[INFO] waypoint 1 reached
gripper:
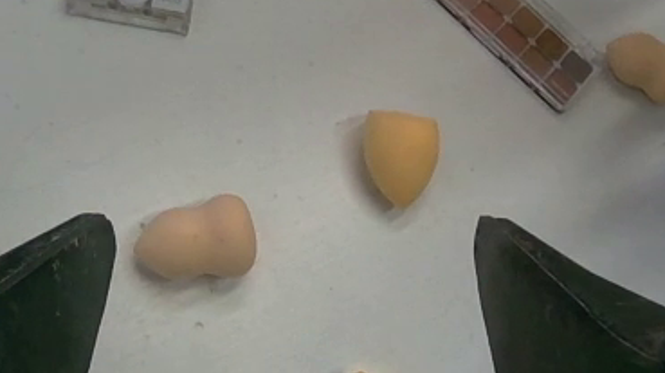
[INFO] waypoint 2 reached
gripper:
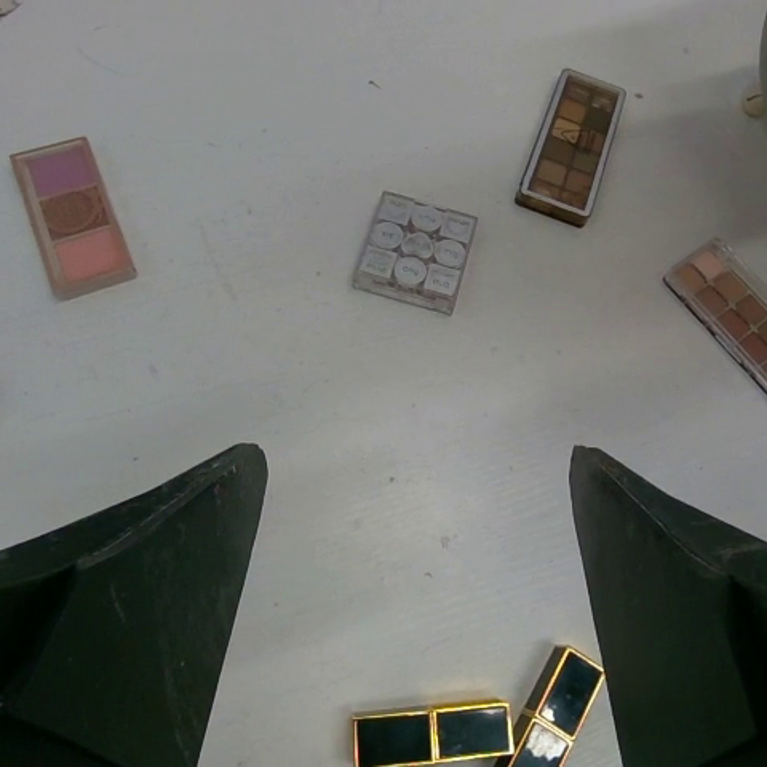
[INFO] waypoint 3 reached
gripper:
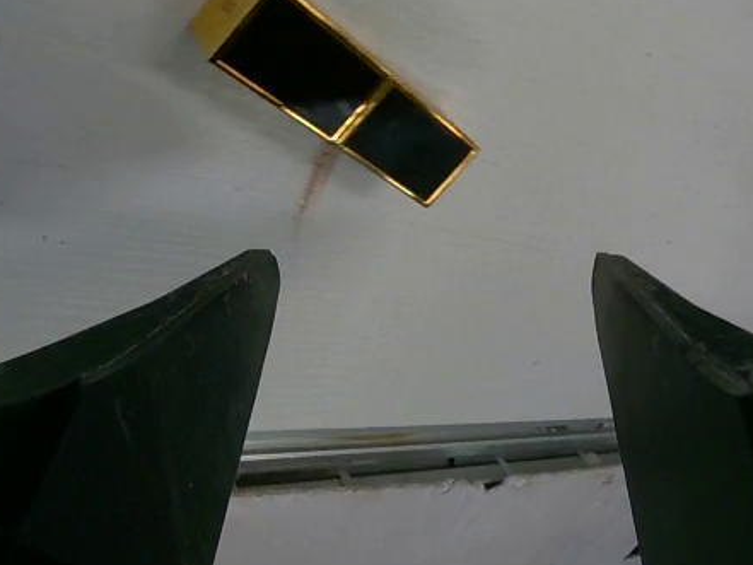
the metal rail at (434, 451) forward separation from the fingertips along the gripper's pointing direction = 21 millimeters
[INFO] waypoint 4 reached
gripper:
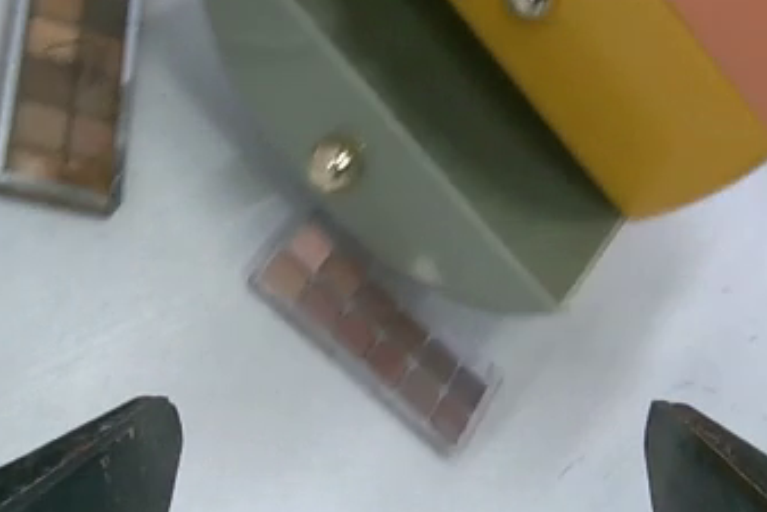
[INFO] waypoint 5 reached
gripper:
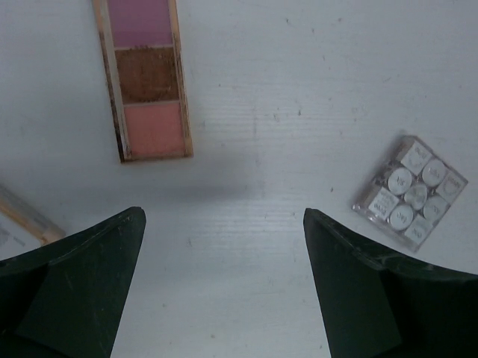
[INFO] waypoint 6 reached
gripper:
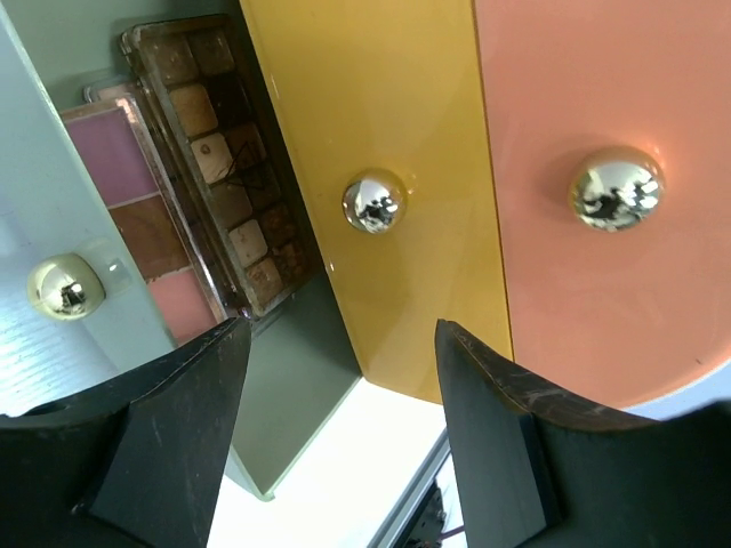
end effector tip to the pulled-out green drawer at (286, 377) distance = 86 millimeters
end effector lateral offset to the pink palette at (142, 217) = 77 millimeters to the left
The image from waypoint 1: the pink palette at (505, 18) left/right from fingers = 124 millimeters to the right
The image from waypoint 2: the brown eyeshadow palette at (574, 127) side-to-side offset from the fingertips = 103 millimeters to the right
